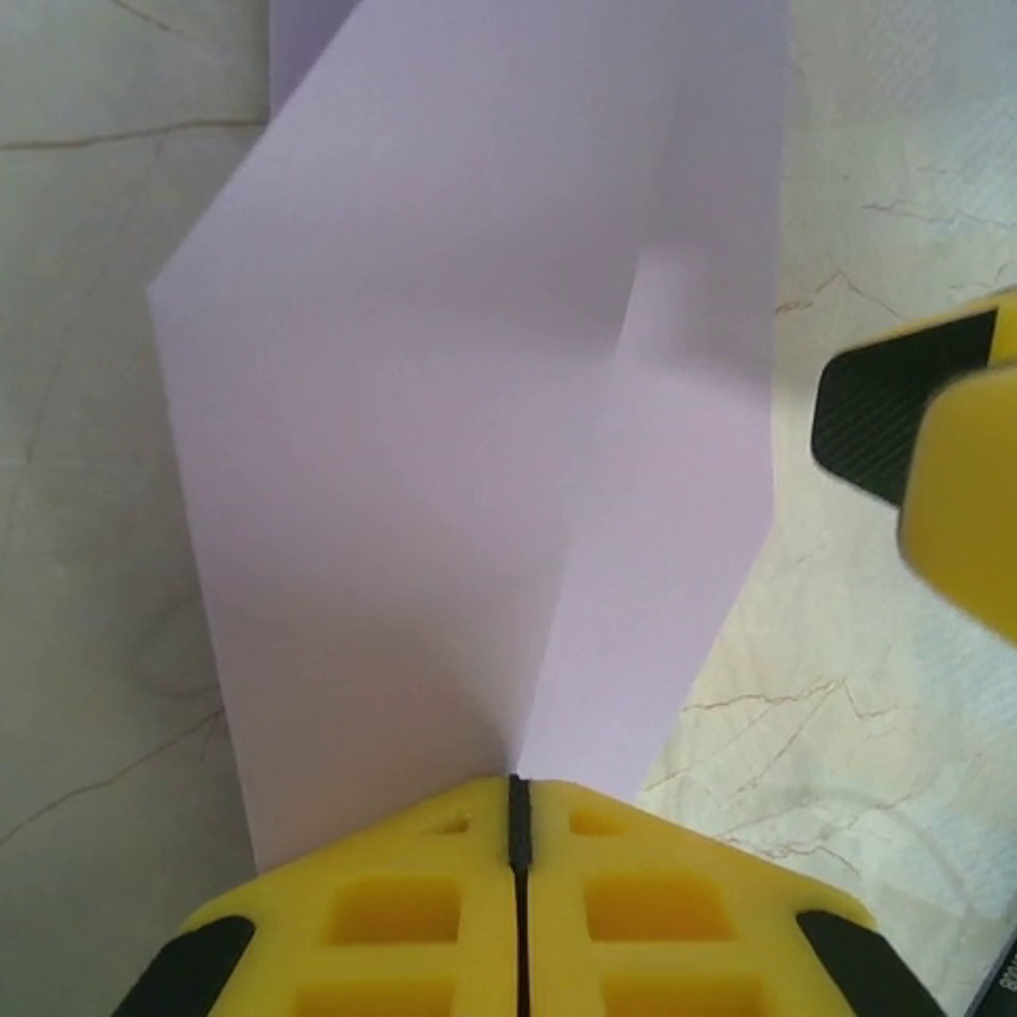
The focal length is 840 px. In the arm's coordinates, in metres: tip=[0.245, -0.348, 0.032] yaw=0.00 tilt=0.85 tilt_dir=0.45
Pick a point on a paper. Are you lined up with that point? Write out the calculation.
Paper: at (462, 318)
Going straight down, the gripper lands at: (443, 789)
Gap right in the image: about 0.003 m
Gap up in the image: about 0.056 m
Image right, in the arm's axes = (cos(yaw), sin(yaw)) = (cos(0.00), sin(0.00)) = (1.000, 0.000)
Image up, in the arm's axes = (-sin(yaw), cos(yaw)) = (0.000, 1.000)
Move = gap right * image right + gap up * image up = 0.003 * (1.000, 0.000) + 0.056 * (0.000, 1.000) = (0.003, 0.056) m
New position = tip + move = (0.245, -0.348) + (0.003, 0.056) = (0.248, -0.292) m
Distance to move = sqrt(0.003^2 + 0.056^2) = 0.056 m
Lined up (within 0.02 m)? 0.056 >= 0.02, so no
